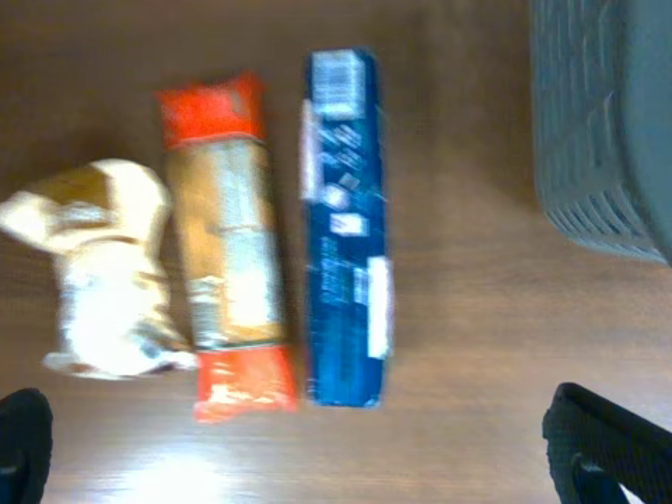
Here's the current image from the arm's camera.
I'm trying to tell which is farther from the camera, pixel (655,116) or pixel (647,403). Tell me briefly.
pixel (647,403)

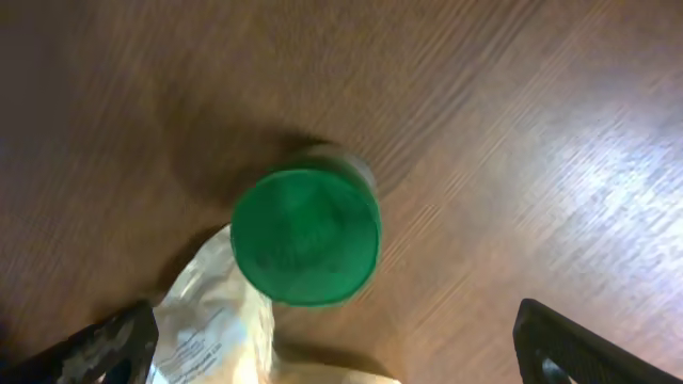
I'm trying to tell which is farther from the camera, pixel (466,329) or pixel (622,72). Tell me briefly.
pixel (466,329)

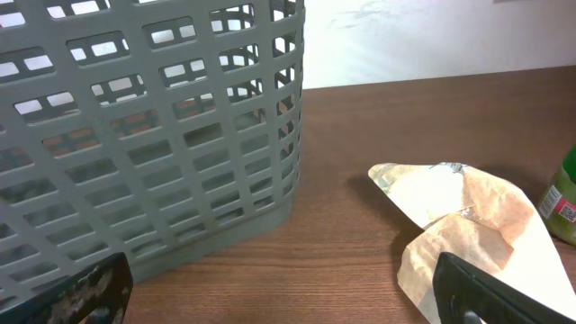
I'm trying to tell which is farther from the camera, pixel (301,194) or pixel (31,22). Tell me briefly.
pixel (301,194)

